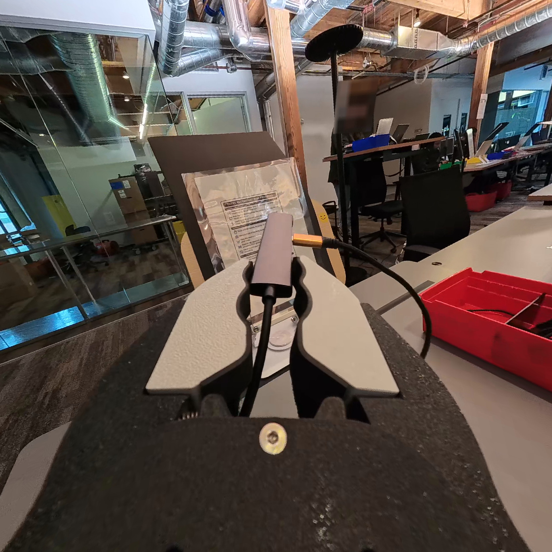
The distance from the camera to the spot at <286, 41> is 8 ft.
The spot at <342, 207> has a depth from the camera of 7 ft.
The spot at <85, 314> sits 8 ft from the camera.
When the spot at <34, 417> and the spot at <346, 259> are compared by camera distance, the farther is the spot at <346, 259>.
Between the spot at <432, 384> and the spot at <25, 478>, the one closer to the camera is the spot at <432, 384>.
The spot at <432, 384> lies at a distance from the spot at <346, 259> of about 8 ft.
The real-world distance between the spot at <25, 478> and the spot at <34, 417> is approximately 5 ft.
